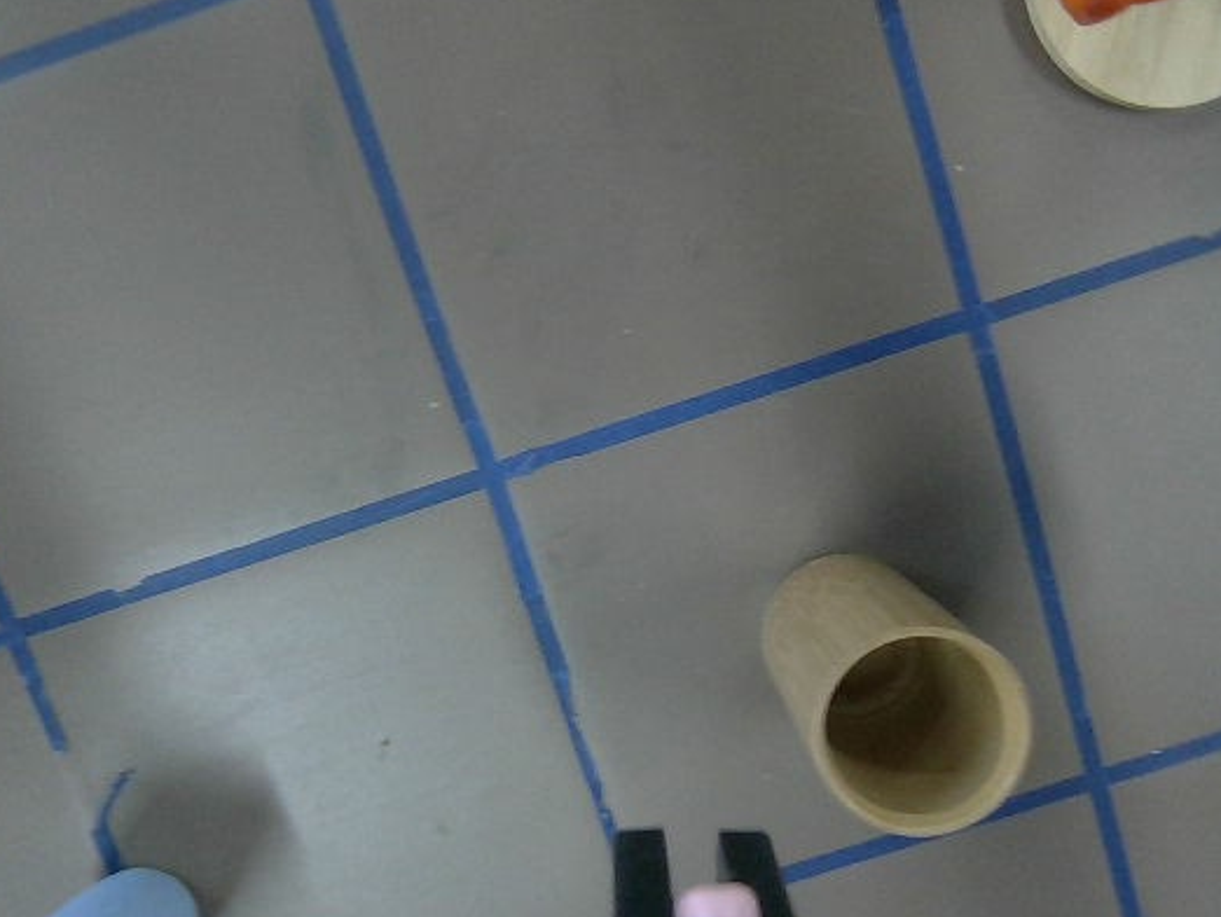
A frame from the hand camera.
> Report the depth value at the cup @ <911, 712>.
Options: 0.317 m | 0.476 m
0.476 m
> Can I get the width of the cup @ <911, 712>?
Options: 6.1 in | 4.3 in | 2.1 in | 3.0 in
3.0 in
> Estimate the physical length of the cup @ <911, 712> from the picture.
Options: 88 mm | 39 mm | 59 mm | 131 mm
131 mm
